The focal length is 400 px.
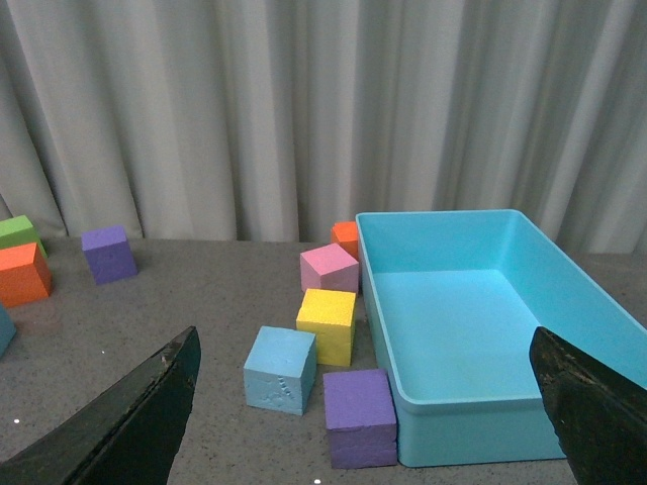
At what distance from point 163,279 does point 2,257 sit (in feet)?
0.704

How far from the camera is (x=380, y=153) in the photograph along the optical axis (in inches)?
27.07

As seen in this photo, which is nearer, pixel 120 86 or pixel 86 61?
pixel 86 61

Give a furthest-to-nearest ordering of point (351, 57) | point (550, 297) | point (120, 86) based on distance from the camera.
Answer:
point (120, 86), point (351, 57), point (550, 297)

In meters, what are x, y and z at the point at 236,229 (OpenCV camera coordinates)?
(-0.158, -0.032, 0.721)

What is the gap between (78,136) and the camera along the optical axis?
2.046 ft

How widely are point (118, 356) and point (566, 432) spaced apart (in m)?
0.504

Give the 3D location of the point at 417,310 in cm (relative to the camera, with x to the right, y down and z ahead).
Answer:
(12.5, 8.5, 54.3)

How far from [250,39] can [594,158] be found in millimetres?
573

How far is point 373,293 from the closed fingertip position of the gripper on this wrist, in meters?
0.320

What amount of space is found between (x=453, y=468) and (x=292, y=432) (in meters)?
0.151

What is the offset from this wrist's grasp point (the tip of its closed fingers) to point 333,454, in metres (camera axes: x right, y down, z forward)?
(0.000, 0.156, 0.246)

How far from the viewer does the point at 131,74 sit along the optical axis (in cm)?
60.3

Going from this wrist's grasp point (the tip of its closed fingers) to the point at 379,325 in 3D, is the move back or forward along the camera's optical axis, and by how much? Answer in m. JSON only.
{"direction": "forward", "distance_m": 0.290}

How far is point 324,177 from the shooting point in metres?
0.689

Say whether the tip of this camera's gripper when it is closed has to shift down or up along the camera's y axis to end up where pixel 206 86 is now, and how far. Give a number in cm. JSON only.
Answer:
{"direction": "up", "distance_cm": 25.9}

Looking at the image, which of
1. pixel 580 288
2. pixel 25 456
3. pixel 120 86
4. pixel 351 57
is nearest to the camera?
pixel 25 456

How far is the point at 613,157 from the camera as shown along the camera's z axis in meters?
0.649

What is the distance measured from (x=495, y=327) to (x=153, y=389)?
509 millimetres

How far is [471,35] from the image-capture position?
0.574m

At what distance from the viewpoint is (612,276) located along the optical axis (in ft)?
2.014

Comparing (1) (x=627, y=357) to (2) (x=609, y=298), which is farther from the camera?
(2) (x=609, y=298)

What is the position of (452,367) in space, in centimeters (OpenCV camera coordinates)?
(14.6, 13.7, 45.8)

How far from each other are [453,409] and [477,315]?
256 mm

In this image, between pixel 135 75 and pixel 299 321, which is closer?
pixel 299 321

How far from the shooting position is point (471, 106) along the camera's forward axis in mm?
642

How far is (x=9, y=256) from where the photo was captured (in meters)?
0.561
